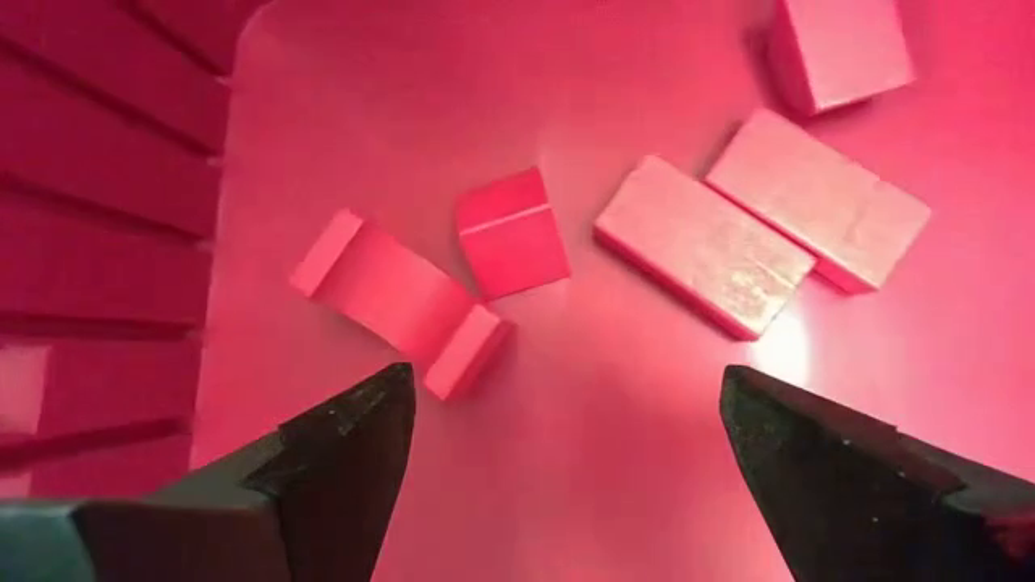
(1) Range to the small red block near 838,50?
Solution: About 6.3 inches.
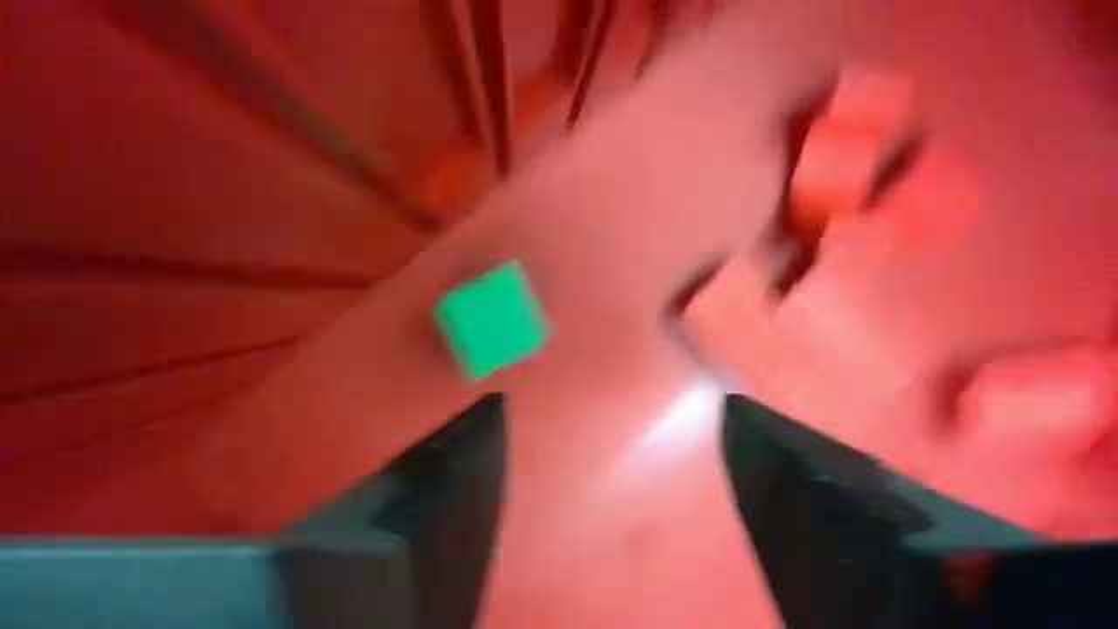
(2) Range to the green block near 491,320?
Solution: About 7.6 inches.
